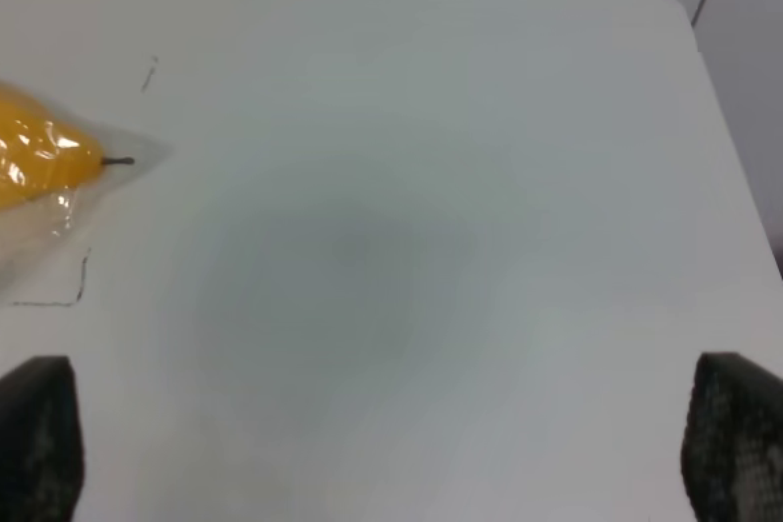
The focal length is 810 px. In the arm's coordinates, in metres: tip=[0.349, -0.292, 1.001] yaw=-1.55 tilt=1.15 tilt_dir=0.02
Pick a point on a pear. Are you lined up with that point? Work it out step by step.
Pear: pixel (2, 154)
Where the gripper would land if it went straight down: below the picture
Error right in the picture ≈ -0.196 m
Error up in the picture ≈ 0.286 m
Picture right, in the arm's axes = (cos(yaw), sin(yaw)) = (cos(-1.55), sin(-1.55)) = (0.021, -1.000)
Picture up, in the arm's axes = (-sin(yaw), cos(yaw)) = (1.000, 0.021)
Move = error right × picture right + error up × picture up = -0.196 × (0.021, -1.000) + 0.286 × (1.000, 0.021) = (0.282, 0.202) m
Goal = tip + move = (0.349, -0.292) + (0.282, 0.202) = (0.631, -0.090) m
Distance to move = √(0.282² + 0.202²) = 0.347 m
Lined up (within 0.02 m)? 0.347 ≥ 0.02, so no
